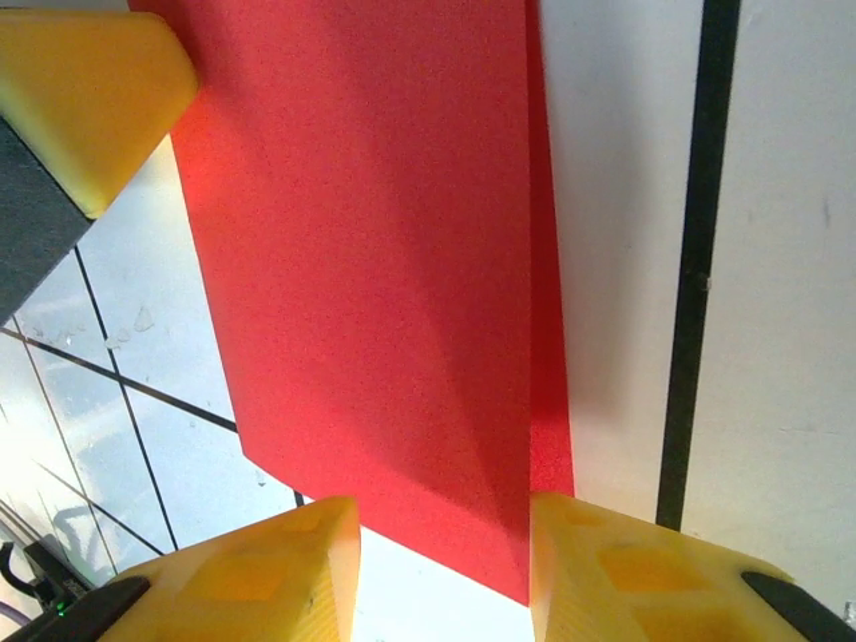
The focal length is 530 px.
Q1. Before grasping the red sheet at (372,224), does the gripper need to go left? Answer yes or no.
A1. yes

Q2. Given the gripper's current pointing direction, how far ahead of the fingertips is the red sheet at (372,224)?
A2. approximately 3.1 cm

